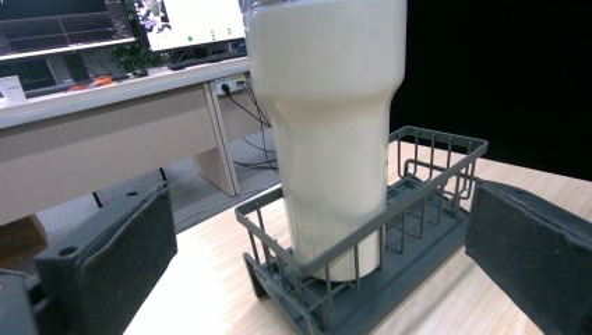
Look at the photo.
closer one (the spot at (162, 94), the spot at (376, 99)): spot at (376, 99)
far object the spot at (70, 59) vs the tumbler at (328, 126): spot at (70, 59)
the spot at (211, 214) camera range (meters): 1.68
